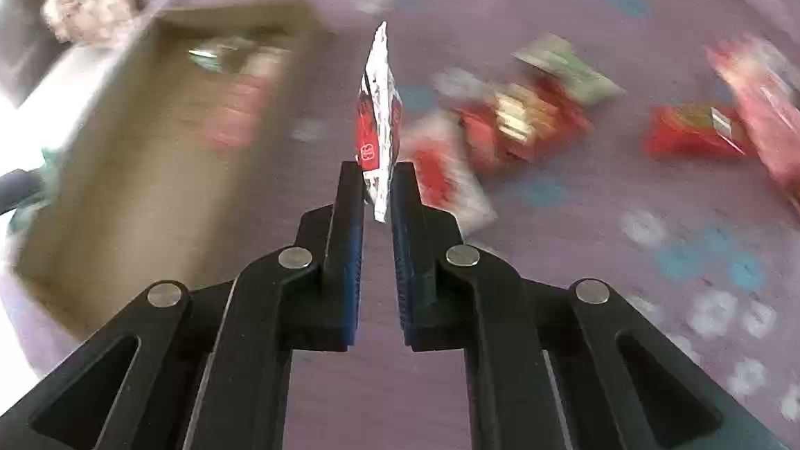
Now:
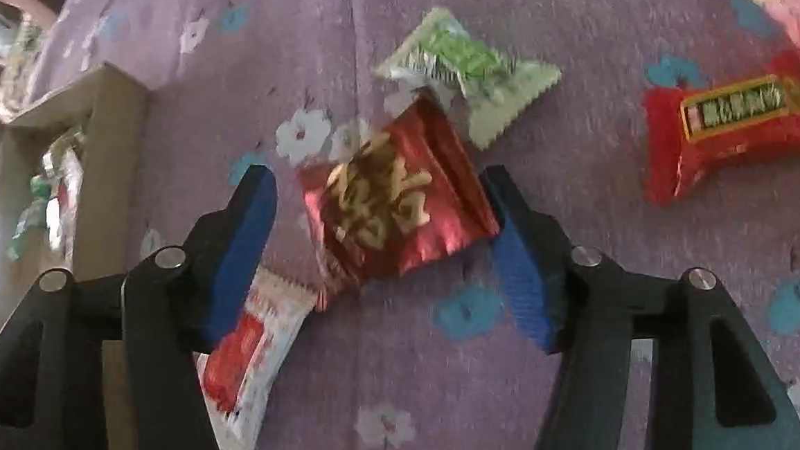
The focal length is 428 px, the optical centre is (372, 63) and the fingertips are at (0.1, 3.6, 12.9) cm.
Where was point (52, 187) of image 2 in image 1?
[221, 73]
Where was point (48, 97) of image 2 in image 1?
[209, 6]
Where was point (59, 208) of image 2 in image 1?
[241, 88]
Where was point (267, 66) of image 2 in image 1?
[431, 38]
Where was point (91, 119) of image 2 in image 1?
[289, 35]
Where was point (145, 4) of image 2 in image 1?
out of view
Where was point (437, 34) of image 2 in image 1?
[557, 48]
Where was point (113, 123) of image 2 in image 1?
[305, 43]
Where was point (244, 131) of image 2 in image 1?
[409, 71]
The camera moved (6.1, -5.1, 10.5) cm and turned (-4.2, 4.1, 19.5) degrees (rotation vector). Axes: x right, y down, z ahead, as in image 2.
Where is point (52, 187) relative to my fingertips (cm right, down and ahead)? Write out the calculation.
Same point in image 1: (221, 73)
Lens distortion: too large to triangulate
Depth ~ 21.9 cm
Right of the camera ~ -21.5 cm
Down from the camera ~ 8.4 cm
From the fingertips = (right, down, depth) - fingertips = (-21.5, 8.4, 21.9) - (0.1, 3.6, 12.9) = (-21.6, 4.8, 9.0) cm
If I closed now, would that point be between the fingertips? no
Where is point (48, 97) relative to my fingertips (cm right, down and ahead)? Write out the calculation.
Same point in image 1: (209, 6)
Lens distortion: too large to triangulate
Depth ~ 24.2 cm
Right of the camera ~ -23.3 cm
Down from the camera ~ 2.5 cm
From the fingertips = (right, down, depth) - fingertips = (-23.3, 2.5, 24.2) - (0.1, 3.6, 12.9) = (-23.4, -1.1, 11.3) cm
If I closed now, would that point be between the fingertips? no
